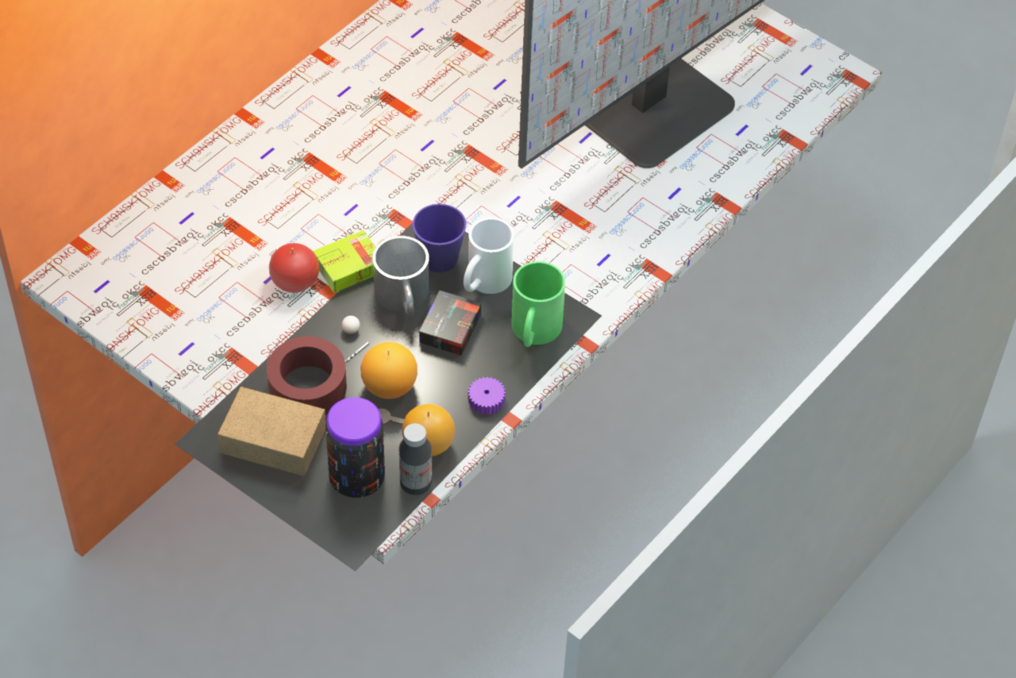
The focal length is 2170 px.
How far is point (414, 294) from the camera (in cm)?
322.3
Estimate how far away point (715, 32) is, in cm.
348.1
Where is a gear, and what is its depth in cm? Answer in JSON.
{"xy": [486, 395], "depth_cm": 313.3}
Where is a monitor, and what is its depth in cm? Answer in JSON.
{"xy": [620, 74], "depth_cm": 333.9}
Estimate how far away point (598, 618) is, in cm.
273.6
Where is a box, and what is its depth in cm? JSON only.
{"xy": [450, 322], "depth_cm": 320.0}
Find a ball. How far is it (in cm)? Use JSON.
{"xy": [351, 325], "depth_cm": 319.9}
